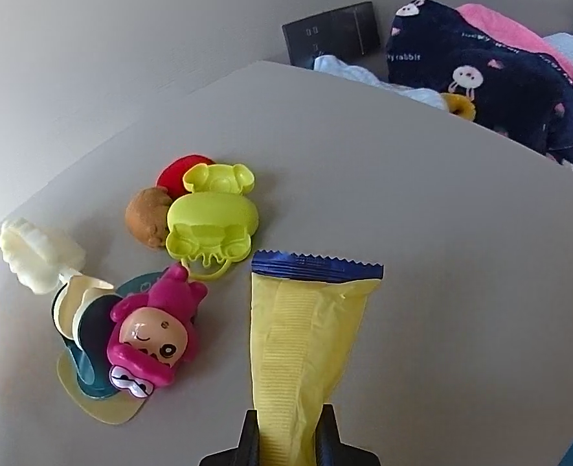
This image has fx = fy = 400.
> Need depth of pixel x=534, y=441 from the camera.
1: 4.7 centimeters 2: 7.7 centimeters 3: 12.7 centimeters
3: 12.7 centimeters
> At what distance from the camera does pixel x=277, y=185 appear?
1: 14.1 centimeters 2: 10.0 centimeters 3: 20.0 centimeters 4: 28.3 centimeters
4: 28.3 centimeters
> I need to know if pixel x=238, y=280 is closer than 40 centimeters to the camera.
1: Yes 2: No
1: Yes
